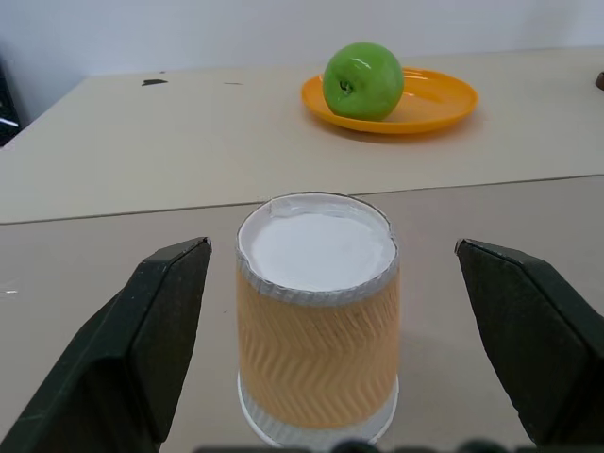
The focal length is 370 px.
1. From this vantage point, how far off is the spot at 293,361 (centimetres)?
Approximately 12.2 centimetres
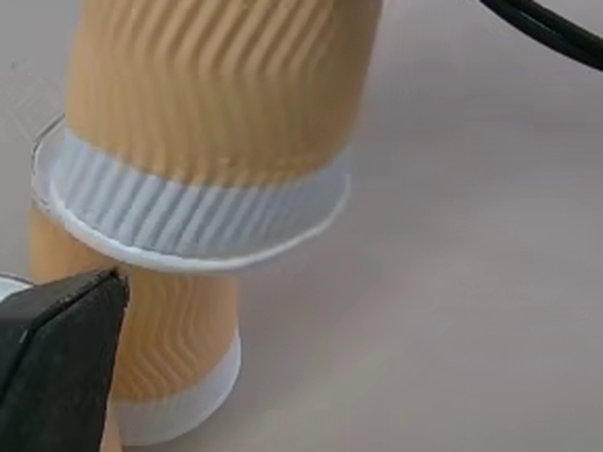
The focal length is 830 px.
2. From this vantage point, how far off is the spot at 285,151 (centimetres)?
Approximately 17.0 centimetres
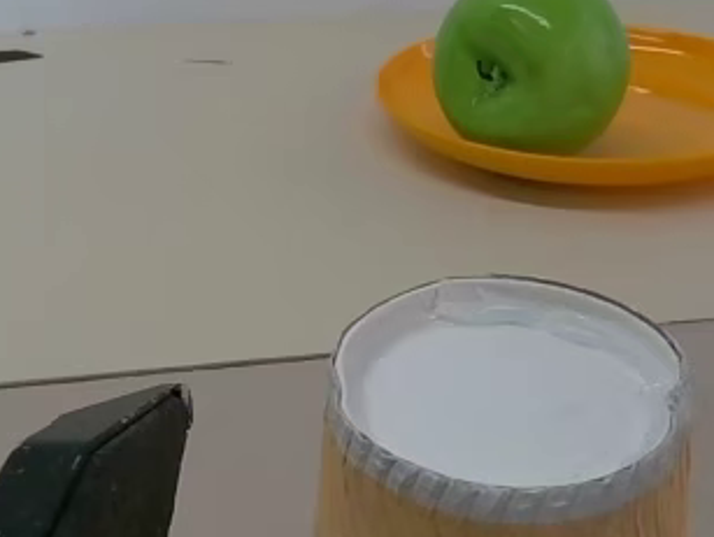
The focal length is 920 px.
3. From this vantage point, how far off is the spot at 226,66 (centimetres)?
Approximately 54.8 centimetres
